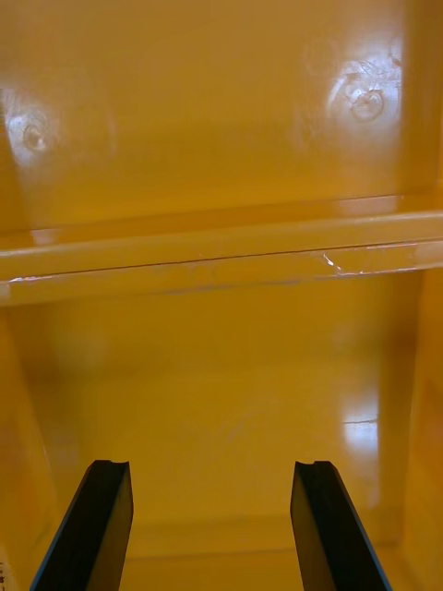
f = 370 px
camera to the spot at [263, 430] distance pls I'd estimate 0.294 meters.
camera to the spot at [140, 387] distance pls I'd estimate 0.282 meters.
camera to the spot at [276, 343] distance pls I'd estimate 0.272 meters.
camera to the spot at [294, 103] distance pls I'd estimate 0.225 meters.
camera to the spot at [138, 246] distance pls I'd estimate 0.187 meters.
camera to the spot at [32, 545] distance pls I'd estimate 0.276 meters.
